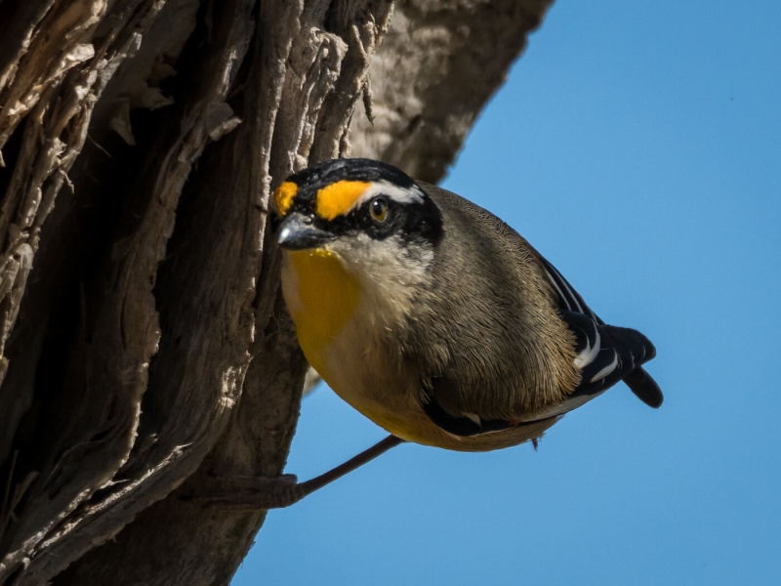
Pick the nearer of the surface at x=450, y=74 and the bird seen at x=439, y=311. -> The bird seen at x=439, y=311
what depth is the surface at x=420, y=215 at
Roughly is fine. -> Approx. 27 centimeters
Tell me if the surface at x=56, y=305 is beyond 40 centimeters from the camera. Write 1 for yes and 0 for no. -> 0
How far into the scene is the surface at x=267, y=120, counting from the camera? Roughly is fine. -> Approx. 28 centimeters
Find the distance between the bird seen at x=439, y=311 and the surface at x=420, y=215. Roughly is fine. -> Approx. 2 centimeters
